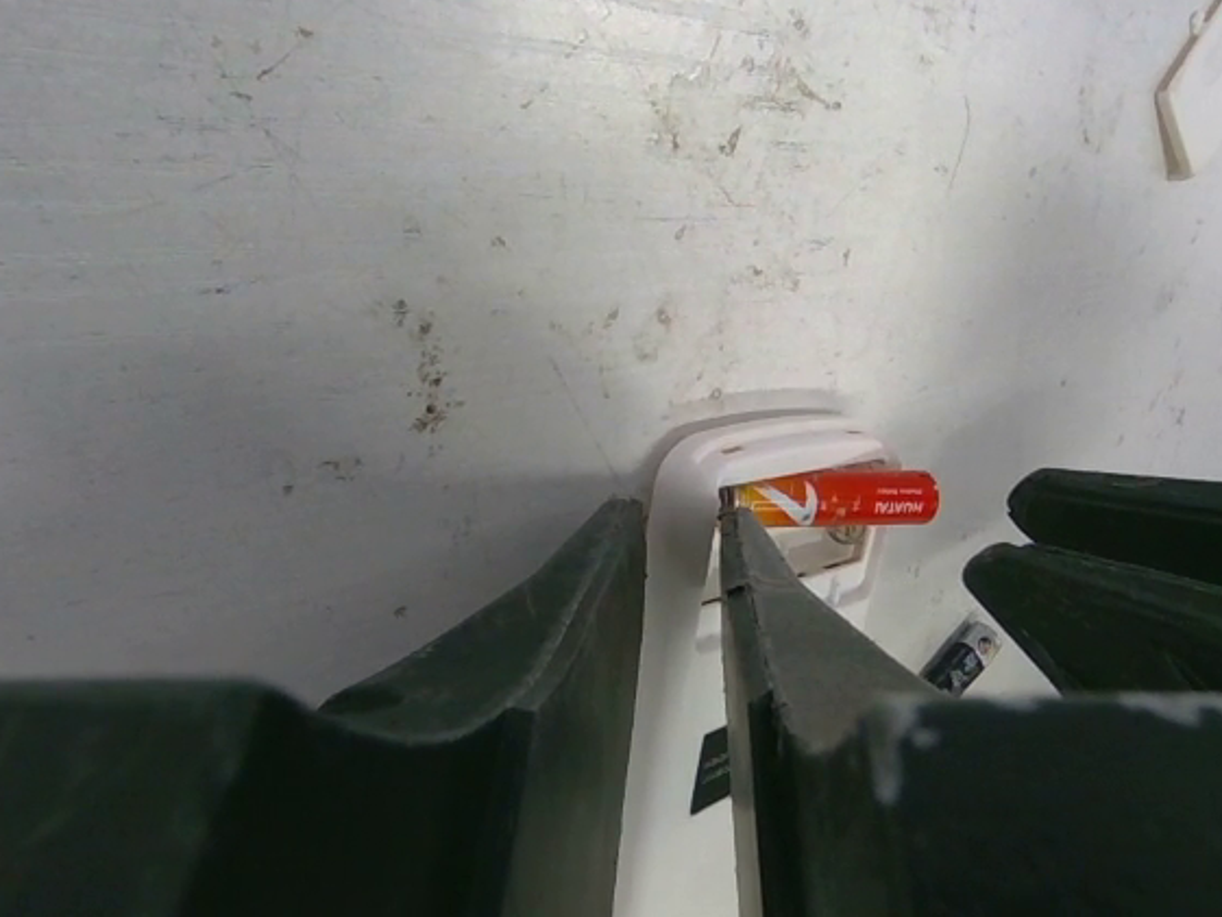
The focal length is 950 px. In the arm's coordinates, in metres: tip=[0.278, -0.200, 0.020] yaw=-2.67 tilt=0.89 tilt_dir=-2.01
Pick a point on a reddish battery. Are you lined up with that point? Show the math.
Reddish battery: at (863, 495)
Going straight down, the gripper lands at: (628, 493)
Offset right in the image ≈ 0.035 m
Offset up in the image ≈ -0.004 m
Image right, in the arm's axes = (cos(yaw), sin(yaw)) = (cos(-2.67), sin(-2.67)) = (-0.891, -0.454)
Image up, in the arm's axes = (-sin(yaw), cos(yaw)) = (0.454, -0.891)
Move = offset right × image right + offset up × image up = 0.035 × (-0.891, -0.454) + (-0.004) × (0.454, -0.891) = (-0.033, -0.012) m
Target = tip + move = (0.278, -0.200) + (-0.033, -0.012) = (0.245, -0.212) m
Distance to move = √((-0.033)² + (-0.012)²) = 0.035 m
Lined up (within 0.02 m)? 0.035 ≥ 0.02, so no
